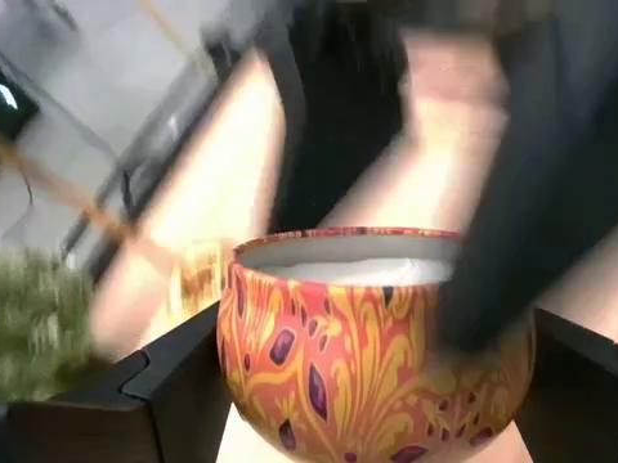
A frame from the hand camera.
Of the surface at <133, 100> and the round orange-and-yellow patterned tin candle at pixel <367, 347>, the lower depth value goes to the round orange-and-yellow patterned tin candle at pixel <367, 347>.
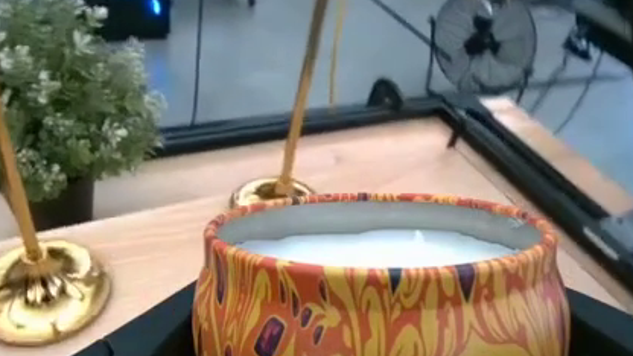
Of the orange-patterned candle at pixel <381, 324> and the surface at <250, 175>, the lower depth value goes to the orange-patterned candle at pixel <381, 324>.
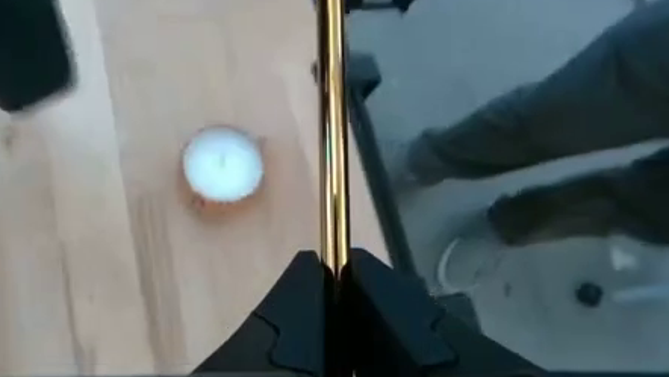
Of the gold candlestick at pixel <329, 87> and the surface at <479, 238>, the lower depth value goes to the gold candlestick at pixel <329, 87>.
